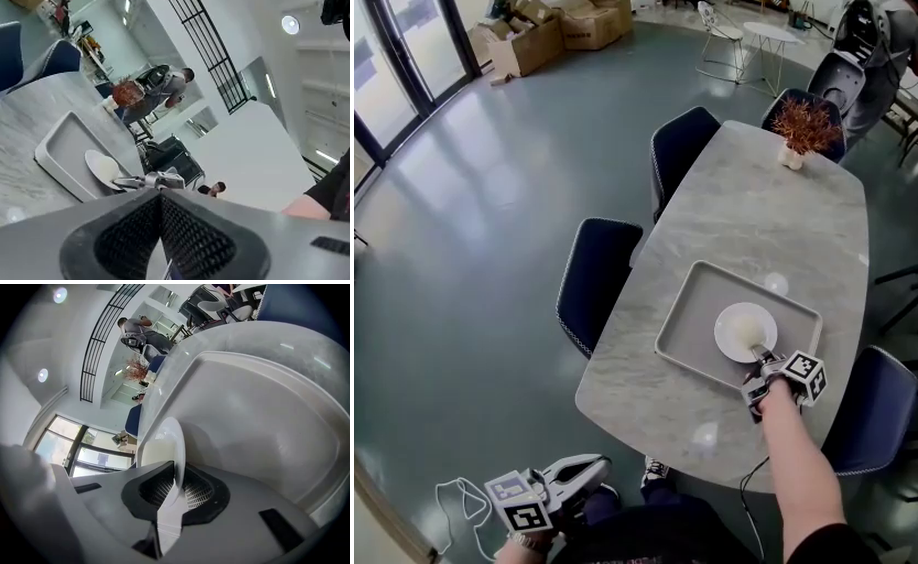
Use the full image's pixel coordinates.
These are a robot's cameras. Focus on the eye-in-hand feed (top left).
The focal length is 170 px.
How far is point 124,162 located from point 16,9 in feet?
11.561

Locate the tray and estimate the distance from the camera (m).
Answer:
(58, 150), 0.365 m

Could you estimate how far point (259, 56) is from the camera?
466.7 centimetres

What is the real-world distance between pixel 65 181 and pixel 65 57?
28.59 inches

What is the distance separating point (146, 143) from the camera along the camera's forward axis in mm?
3594

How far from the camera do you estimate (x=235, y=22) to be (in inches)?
159.42

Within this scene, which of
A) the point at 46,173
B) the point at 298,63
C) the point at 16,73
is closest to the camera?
the point at 46,173

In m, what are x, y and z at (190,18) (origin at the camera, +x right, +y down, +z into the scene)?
(0.472, -3.119, 3.780)

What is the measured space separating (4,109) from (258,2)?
596.5 cm

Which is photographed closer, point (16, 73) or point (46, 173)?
point (46, 173)

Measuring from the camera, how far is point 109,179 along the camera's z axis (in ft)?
1.560

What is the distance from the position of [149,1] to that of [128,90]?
390.2cm

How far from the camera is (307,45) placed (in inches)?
154.86

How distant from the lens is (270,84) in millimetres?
5290

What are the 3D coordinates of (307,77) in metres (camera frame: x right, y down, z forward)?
(4.452, -1.829, 4.777)

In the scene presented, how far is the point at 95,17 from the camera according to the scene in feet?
15.432

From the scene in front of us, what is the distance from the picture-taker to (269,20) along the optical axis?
406.4 cm

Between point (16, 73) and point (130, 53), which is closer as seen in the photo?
point (16, 73)
